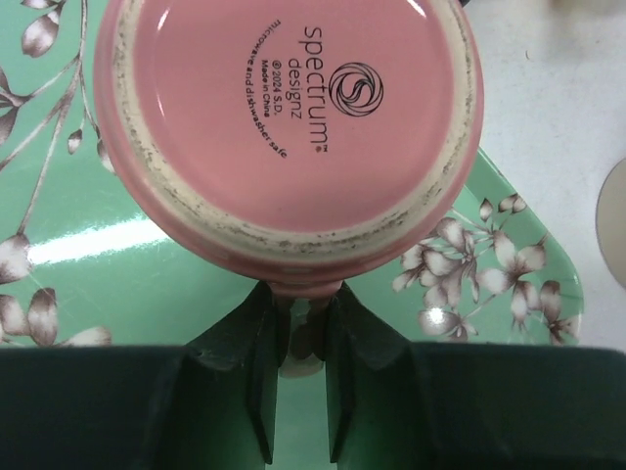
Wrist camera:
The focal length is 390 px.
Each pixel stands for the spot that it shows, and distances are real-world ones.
What's the straight distance from the spot at pixel (262, 121) over to the spot at pixel (604, 206)? A rough figure will do. Write numbers in words.
Twenty-four centimetres
what is distance between the spot at pixel (413, 285) and the spot at pixel (512, 218)
A rough figure will do. Write numbers in words.
Seven centimetres
What's the distance from my viewpoint to the spot at pixel (84, 55)? A rough figure will do. Write numbers in words.
Eighteen centimetres
I need to know: is the spot at pixel (413, 285) nearer the camera than the spot at pixel (205, 70) is? Yes or no?
No
What's the length of the vector from the spot at pixel (205, 70) to the spot at pixel (161, 290)? A rough figure will do. Write numbers in words.
Thirteen centimetres
